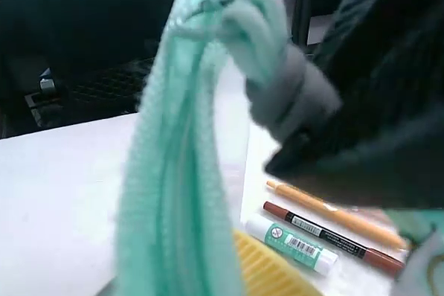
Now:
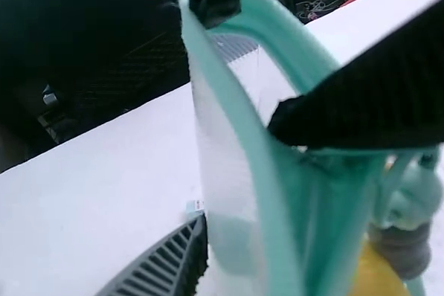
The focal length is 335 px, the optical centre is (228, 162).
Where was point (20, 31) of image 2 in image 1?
[36, 9]
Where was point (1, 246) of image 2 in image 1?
out of view
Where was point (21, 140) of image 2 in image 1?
[2, 115]
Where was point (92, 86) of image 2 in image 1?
[92, 81]
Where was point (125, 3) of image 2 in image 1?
[148, 12]
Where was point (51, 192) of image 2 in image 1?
[19, 177]
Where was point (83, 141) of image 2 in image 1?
[68, 133]
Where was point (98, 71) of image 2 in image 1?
[102, 69]
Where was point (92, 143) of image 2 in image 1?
[77, 138]
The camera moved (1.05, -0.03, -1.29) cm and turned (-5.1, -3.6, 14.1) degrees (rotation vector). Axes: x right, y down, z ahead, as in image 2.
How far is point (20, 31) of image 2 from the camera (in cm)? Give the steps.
In image 1: (36, 9)
Lens distortion: small
With the camera's turn undone = (36, 9) rotated by (5.1, 3.6, -14.1) degrees = (22, 28)
Disparity in y = 28 - 31 = -3 px, too small to triangulate
Estimated depth ≈ 62.5 cm
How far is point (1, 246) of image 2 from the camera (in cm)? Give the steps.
In image 1: out of view, so can't triangulate
Estimated depth ≈ 35.3 cm
